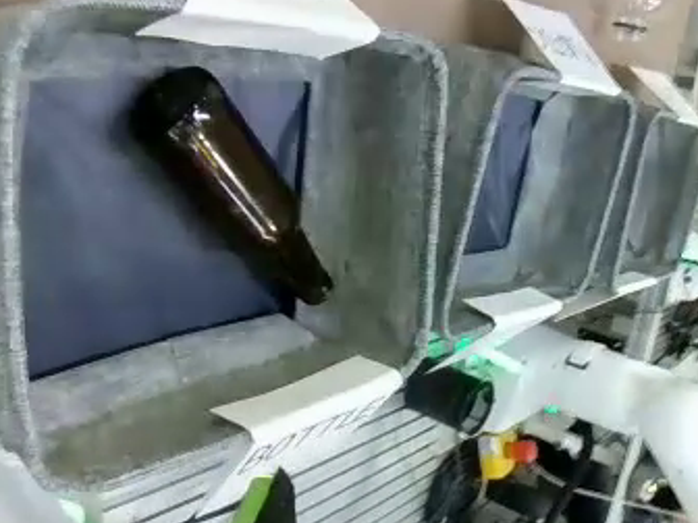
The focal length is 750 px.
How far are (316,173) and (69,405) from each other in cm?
22.9

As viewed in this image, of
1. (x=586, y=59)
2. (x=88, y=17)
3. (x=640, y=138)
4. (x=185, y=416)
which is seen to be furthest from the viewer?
(x=640, y=138)

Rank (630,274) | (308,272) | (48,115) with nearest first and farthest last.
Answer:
1. (48,115)
2. (308,272)
3. (630,274)

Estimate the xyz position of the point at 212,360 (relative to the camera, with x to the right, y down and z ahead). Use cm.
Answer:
(-8.8, 6.2, 47.6)

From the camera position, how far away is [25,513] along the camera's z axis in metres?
0.509

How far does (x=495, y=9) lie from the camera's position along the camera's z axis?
0.662m

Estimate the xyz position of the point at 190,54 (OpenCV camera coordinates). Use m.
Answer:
(-0.092, -0.117, 0.413)

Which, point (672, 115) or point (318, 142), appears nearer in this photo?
point (318, 142)

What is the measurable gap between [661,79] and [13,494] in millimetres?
879

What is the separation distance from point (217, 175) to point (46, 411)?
0.158m

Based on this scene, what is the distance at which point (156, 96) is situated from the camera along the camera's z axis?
38.6cm

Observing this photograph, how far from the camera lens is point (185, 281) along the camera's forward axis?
47.0 cm

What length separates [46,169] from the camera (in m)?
0.373

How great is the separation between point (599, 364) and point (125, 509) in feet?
2.241

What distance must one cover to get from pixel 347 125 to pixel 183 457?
0.252 meters

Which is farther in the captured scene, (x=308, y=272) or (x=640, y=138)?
(x=640, y=138)

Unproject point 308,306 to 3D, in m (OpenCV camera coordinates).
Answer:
(-0.029, 0.031, 0.535)

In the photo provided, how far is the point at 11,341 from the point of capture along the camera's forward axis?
0.292m

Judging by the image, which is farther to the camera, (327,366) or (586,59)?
(586,59)

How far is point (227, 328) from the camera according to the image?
1.638 ft

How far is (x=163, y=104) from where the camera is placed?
38.0 cm

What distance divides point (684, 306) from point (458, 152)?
1797 mm

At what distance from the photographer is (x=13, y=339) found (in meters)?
0.293
